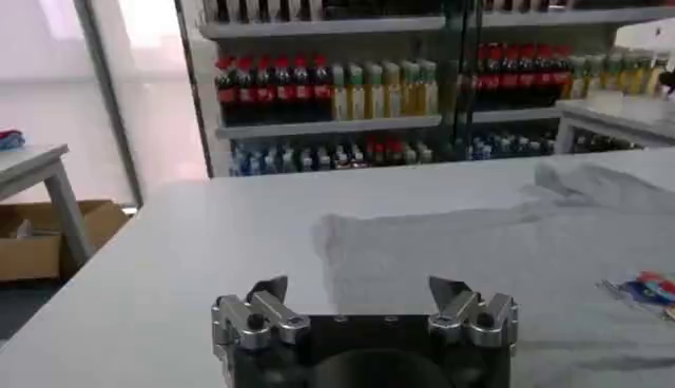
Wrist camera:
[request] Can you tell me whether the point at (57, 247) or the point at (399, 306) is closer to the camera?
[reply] The point at (399, 306).
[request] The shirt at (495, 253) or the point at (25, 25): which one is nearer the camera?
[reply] The shirt at (495, 253).
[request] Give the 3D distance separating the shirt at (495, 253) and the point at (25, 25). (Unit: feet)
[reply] About 7.6 feet.
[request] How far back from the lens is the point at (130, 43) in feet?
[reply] About 5.7 feet.
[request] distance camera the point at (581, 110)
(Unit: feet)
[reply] About 3.8 feet.
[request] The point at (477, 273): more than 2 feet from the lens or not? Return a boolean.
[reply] False
